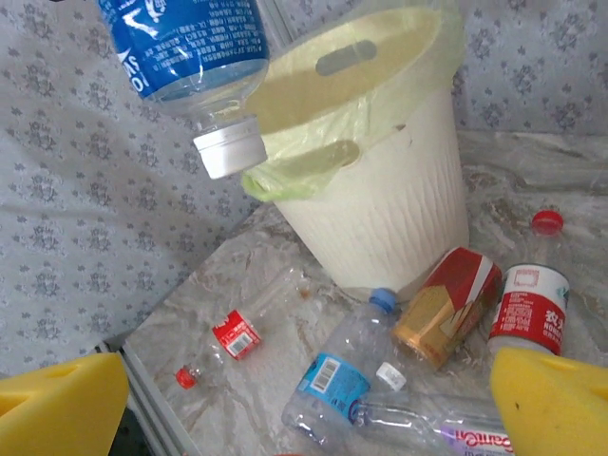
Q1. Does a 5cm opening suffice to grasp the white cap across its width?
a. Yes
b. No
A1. a

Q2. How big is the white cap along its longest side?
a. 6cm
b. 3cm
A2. b

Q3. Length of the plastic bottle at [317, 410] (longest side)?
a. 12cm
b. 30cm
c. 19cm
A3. c

